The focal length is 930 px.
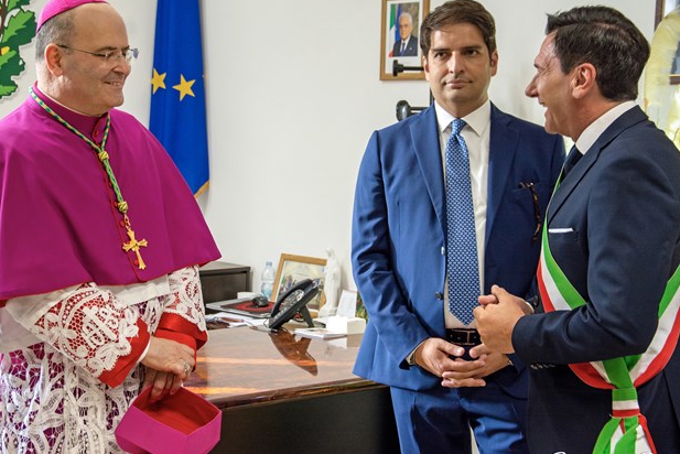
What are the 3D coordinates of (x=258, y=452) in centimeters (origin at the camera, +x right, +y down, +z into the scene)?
(-23, 64, 261)

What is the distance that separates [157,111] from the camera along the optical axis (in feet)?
16.6

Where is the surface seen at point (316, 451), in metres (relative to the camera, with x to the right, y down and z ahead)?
(-0.07, 0.67, 2.75)

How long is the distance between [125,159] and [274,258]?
2801 mm

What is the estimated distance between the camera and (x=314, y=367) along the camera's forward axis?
293 cm

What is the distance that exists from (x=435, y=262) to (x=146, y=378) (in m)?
0.80

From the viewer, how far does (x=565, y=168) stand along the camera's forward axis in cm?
197

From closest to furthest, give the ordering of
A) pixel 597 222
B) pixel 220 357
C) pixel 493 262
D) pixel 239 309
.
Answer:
pixel 597 222
pixel 493 262
pixel 220 357
pixel 239 309

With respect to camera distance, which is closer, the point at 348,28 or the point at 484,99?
the point at 484,99

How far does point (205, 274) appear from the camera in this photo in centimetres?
467

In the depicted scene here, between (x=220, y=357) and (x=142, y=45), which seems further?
(x=142, y=45)

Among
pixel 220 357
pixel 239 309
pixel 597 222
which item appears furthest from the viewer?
pixel 239 309

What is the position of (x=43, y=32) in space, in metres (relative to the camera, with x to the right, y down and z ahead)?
(-0.64, -0.42, 1.97)

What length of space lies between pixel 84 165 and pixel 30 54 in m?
2.96

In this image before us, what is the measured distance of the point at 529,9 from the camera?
375cm

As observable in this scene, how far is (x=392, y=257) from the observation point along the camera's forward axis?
8.23 ft

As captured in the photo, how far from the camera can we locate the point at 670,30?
3193 millimetres

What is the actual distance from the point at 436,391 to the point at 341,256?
7.12 ft

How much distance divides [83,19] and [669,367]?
1384mm

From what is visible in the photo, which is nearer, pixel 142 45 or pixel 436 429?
pixel 436 429

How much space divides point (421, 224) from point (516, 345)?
0.66 meters

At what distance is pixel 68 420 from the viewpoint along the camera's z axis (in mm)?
1892

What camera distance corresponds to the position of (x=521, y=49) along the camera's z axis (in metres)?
3.77
